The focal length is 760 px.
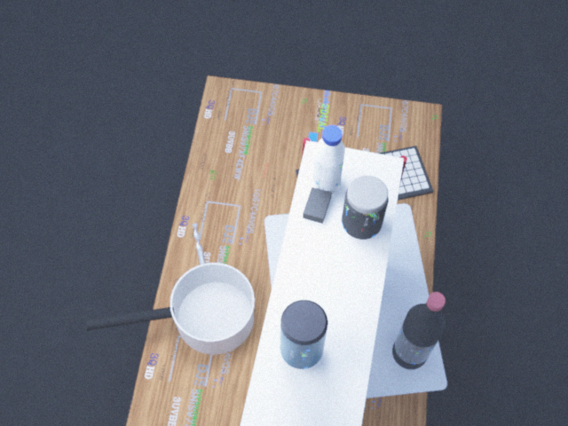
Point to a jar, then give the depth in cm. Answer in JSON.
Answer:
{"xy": [365, 207], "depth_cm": 115.2}

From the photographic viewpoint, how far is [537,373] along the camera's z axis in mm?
2233

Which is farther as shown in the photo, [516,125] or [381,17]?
[381,17]

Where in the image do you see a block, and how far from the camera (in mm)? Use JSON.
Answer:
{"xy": [317, 205], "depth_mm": 1249}

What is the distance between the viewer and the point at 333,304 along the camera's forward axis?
46.74 inches

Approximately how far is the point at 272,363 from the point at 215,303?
53.1 centimetres

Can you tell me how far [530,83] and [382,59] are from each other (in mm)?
536

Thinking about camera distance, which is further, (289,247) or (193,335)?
(193,335)

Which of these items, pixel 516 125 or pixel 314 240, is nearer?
pixel 314 240

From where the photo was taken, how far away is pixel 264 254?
5.630 ft

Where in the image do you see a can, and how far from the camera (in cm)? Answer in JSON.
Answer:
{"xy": [303, 334], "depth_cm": 103.7}

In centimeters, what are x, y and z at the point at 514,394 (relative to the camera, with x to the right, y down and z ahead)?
(66.8, 52.6, 220.3)

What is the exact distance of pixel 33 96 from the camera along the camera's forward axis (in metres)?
2.675

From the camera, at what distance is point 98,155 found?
2565mm

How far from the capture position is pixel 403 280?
1688 millimetres

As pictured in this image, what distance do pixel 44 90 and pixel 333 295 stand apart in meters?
1.833

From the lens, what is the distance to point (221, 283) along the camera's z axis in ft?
5.504

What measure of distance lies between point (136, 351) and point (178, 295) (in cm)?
71.3

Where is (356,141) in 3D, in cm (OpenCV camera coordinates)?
(17.6, -17.4, 186.0)

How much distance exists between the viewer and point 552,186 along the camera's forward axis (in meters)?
2.530

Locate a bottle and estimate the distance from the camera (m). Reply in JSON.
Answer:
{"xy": [420, 333], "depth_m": 1.421}
